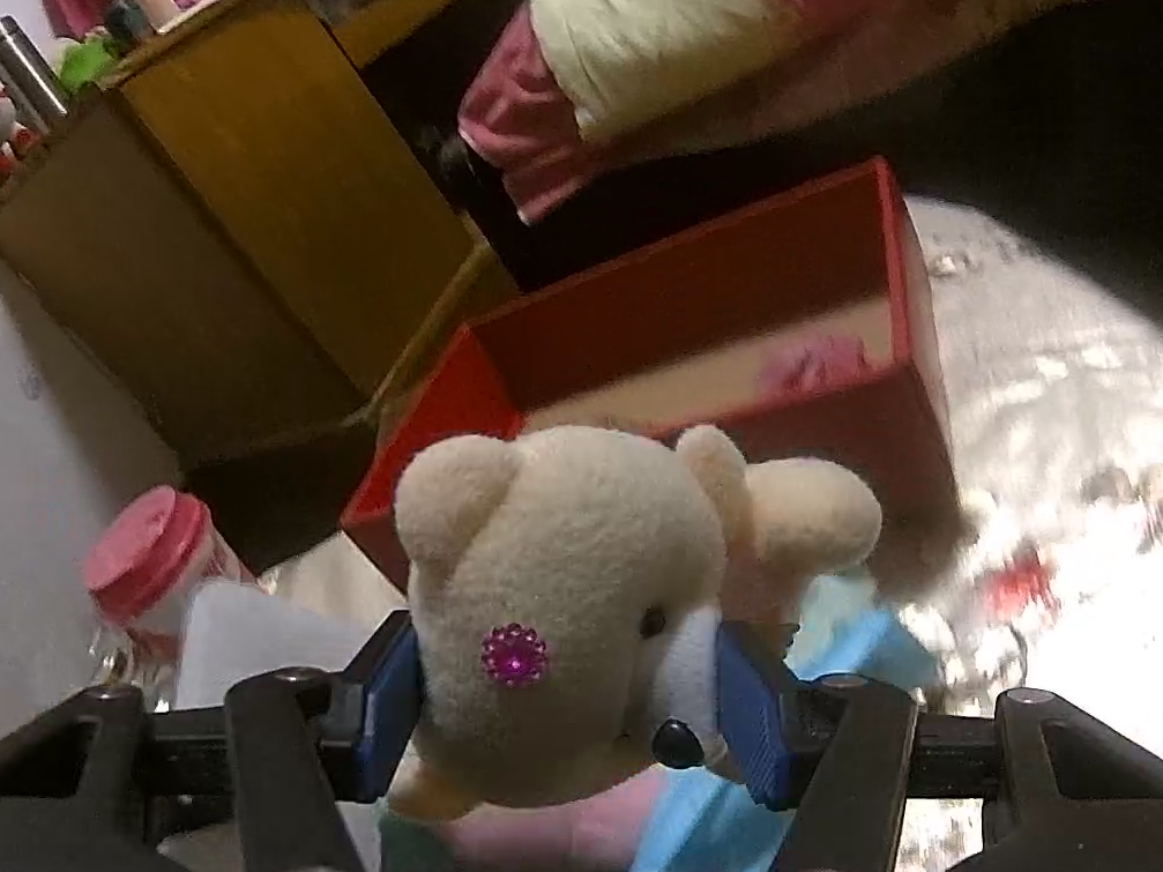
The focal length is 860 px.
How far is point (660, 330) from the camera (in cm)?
49.7
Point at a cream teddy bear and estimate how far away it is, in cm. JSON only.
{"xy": [579, 564], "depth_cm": 11.9}
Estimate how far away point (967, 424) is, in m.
0.34
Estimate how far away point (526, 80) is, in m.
0.62
